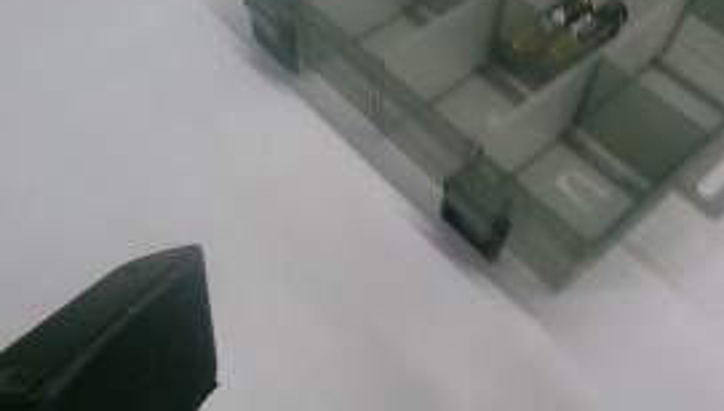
From the lens, the surface at column 108, row 65 is about 27cm away.
In terms of distance to the camera, between the surface at column 570, row 364 and the surface at column 156, row 166 the larger belongs to the surface at column 156, row 166.
The surface at column 370, row 265 and the surface at column 591, row 110 are 10cm apart.
The Euclidean distance from the surface at column 439, row 134 to the surface at column 570, row 364 measures 9cm.
The surface at column 591, row 110 lies at roughly 22cm from the camera.
The scene depth at the surface at column 49, row 121 is 25cm.
The distance from the camera to the surface at column 370, row 265 is 21cm.
